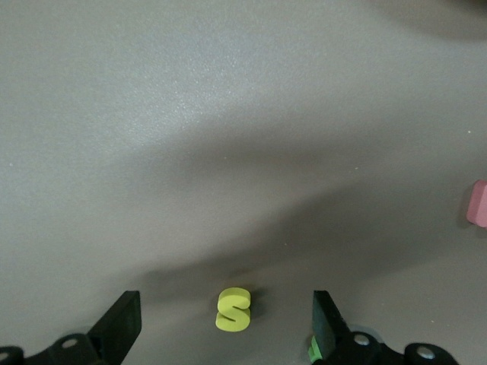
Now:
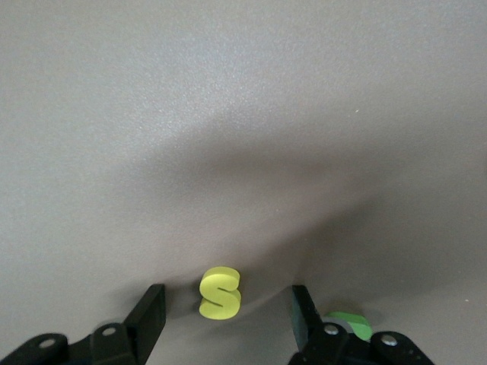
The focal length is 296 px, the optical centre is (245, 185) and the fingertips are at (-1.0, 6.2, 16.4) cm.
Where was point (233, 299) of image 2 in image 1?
[244, 316]
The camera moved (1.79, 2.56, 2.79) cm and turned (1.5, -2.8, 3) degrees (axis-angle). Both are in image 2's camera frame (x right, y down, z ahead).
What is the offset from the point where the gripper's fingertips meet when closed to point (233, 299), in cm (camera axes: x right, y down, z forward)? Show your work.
Same point in image 1: (244, 316)
Lens distortion: small
Corrected for the turn = (244, 316) rotated by (-1.5, 2.8, -3) degrees = (266, 325)
Disparity in x = 266 - 233 = 33 px
Pixels from centre = 266 - 245 = 21 px
Depth = (focal length · move right - pixels from centre · move ahead) / disparity = (296 · 1.79 - 21 · 2.79) / 33 = (529.84 - 58.59) / 33 = 471.25 / 33 = 14.3 cm
Right of the camera = (x - centre x) · depth / focal length = (233 - 245) · 14.3 / 296 = -0.6 cm
Down from the camera = (y - centre y) · depth / focal length = (299 - 185) · 14.3 / 296 = 5.5 cm
Offset = (right, down, depth) - fingertips = (-0.6, 5.5, 14.3) - (-1.0, 6.2, 16.4) = (0.4, -0.7, -2.1) cm
Between the fingers? yes
